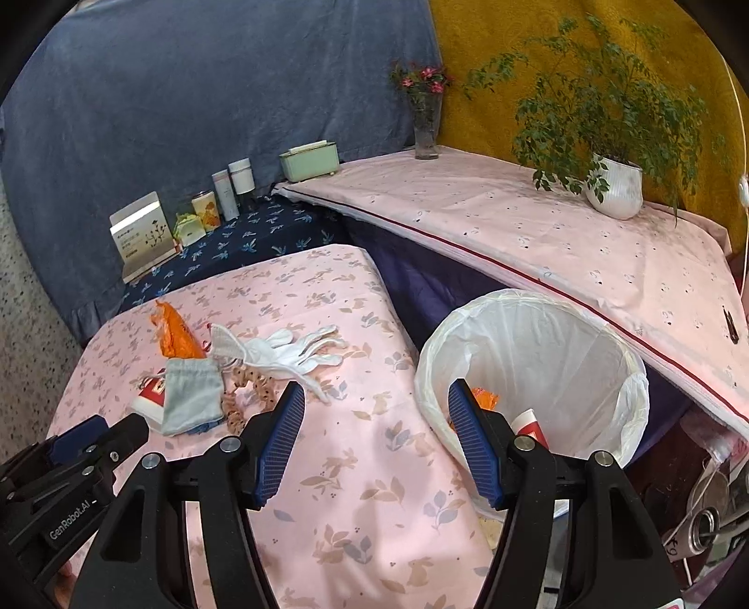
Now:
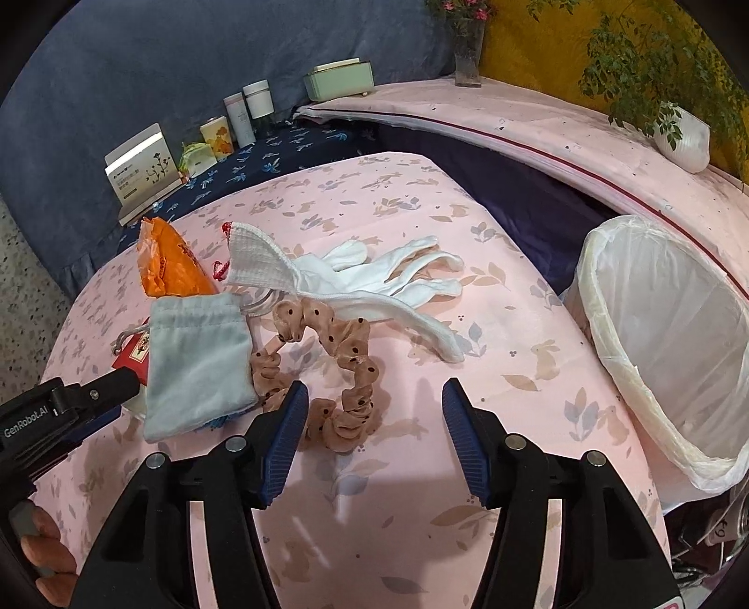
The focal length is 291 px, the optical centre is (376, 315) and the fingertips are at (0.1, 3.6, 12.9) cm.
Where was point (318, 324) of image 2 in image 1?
[252, 379]
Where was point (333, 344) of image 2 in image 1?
[256, 389]
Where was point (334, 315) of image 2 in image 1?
[260, 375]
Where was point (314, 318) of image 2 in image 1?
[250, 376]
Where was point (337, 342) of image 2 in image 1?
[258, 387]
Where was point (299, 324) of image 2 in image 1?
[243, 378]
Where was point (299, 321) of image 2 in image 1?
[243, 377]
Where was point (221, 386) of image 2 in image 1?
[205, 408]
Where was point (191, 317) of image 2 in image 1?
[189, 371]
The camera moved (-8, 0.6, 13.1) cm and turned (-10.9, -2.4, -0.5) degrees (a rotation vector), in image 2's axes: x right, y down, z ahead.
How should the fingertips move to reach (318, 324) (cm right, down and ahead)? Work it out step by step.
Same point in image 1: (252, 379)
Lens distortion: too large to triangulate
Depth by eye ≈ 13.3 cm
Right of the camera = (x - centre x) · depth / focal length = (318 - 376) · 13.3 / 291 = -2.7 cm
Down from the camera = (y - centre y) · depth / focal length = (324 - 315) · 13.3 / 291 = 0.4 cm
From the fingertips = (right, down, depth) - fingertips = (-2.7, 0.4, 13.3) - (0.1, 3.6, 12.9) = (-2.8, -3.2, 0.4) cm
Would closing now pinch that exact spot? no
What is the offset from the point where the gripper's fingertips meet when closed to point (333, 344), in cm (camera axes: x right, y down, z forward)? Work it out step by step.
Same point in image 1: (256, 389)
Lens distortion: too large to triangulate
Depth by eye ≈ 12.9 cm
Right of the camera = (x - centre x) · depth / focal length = (333 - 376) · 12.9 / 291 = -1.9 cm
Down from the camera = (y - centre y) · depth / focal length = (344 - 315) · 12.9 / 291 = 1.3 cm
From the fingertips = (right, down, depth) - fingertips = (-1.9, 1.3, 12.9) - (0.1, 3.6, 12.9) = (-2.0, -2.3, 0.0) cm
Would closing now pinch that exact spot? no
